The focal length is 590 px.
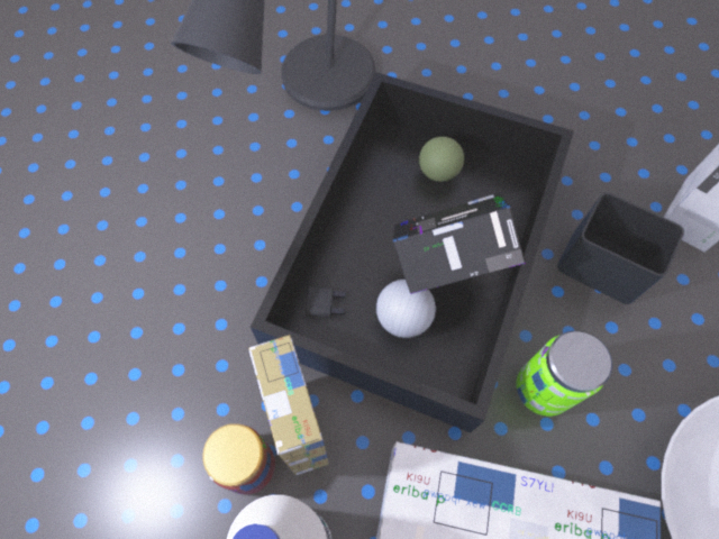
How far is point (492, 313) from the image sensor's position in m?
0.721

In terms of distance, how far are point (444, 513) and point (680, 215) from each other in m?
0.459

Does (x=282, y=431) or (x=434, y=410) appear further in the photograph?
(x=434, y=410)

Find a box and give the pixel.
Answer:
[289,405]

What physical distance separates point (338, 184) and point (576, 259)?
298mm

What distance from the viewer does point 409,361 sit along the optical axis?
2.282 ft

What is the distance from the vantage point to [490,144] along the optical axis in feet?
2.642

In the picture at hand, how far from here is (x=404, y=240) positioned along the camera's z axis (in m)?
0.619

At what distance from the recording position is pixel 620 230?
738 millimetres

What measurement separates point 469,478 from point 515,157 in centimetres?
43.2

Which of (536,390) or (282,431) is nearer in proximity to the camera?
(282,431)

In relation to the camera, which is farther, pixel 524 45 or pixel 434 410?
pixel 524 45

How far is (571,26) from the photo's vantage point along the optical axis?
91.9cm

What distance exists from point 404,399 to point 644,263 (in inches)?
13.86

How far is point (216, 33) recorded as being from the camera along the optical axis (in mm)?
473

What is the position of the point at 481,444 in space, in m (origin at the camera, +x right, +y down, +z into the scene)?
(0.134, 0.192, 0.661)

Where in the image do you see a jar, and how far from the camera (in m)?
(564,373), 0.572 m

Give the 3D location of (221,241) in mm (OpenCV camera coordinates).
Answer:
(-178, -35, 759)

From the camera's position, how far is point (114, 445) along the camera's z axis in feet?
2.138
